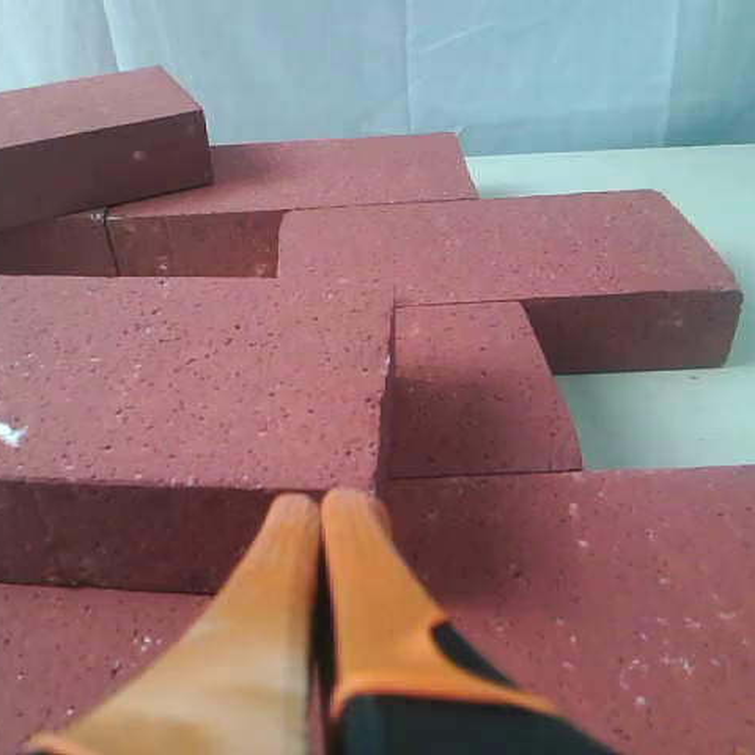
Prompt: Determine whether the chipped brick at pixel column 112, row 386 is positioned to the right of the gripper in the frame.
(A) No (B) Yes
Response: (A)

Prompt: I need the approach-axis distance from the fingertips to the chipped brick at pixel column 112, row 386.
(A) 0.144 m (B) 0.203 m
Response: (A)

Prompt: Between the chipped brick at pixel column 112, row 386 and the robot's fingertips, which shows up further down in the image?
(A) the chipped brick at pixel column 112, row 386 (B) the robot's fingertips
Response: (B)

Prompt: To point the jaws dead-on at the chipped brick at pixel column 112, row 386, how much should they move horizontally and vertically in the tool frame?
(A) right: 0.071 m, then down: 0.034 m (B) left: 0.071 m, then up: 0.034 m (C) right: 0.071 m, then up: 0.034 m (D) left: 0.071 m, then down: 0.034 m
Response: (D)

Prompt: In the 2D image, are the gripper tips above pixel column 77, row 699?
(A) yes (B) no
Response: (A)

